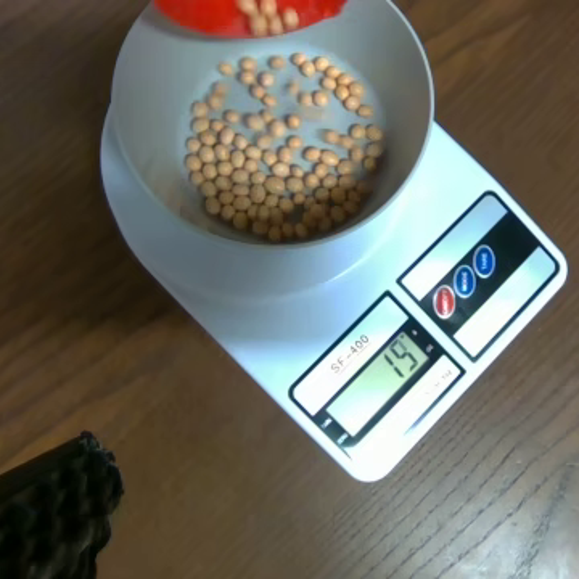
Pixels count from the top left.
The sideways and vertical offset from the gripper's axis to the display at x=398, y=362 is 1.7 cm right and 6.8 cm down.
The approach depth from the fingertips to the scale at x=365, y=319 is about 14.6 cm.
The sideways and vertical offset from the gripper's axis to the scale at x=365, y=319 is 0.1 cm right and 4.9 cm down.
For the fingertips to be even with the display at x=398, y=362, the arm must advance 13.8 cm.
